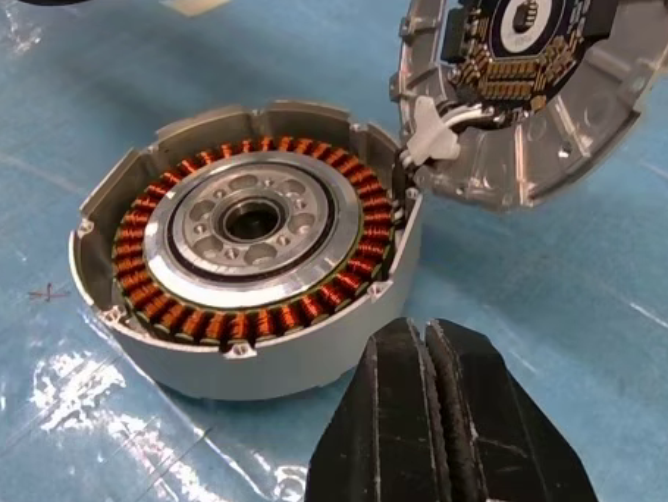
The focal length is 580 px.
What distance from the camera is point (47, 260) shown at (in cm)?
20.2

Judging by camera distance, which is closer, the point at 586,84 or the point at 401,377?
the point at 401,377

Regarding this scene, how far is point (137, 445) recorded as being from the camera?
15.4cm

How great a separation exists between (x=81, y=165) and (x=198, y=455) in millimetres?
136

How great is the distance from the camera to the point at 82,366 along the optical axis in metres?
0.172

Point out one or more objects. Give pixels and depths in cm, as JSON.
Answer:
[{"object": "lid", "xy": [549, 49], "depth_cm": 13.0}, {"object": "housing", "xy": [248, 260], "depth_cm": 15.6}]

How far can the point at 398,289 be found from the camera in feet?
0.480

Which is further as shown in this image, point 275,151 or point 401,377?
point 275,151

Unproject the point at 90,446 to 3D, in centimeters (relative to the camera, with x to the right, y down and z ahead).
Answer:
(-6.6, 5.3, 15.5)

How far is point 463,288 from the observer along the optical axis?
0.175 meters

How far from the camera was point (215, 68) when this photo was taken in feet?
0.888

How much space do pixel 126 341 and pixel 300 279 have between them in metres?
0.045

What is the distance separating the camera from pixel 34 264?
20.1 centimetres

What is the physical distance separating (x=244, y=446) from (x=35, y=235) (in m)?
0.117

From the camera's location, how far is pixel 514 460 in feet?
0.206

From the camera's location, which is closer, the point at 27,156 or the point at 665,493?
the point at 665,493

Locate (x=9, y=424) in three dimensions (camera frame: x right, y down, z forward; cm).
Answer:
(-9.2, 4.9, 16.1)

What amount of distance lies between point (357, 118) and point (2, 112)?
16.1cm
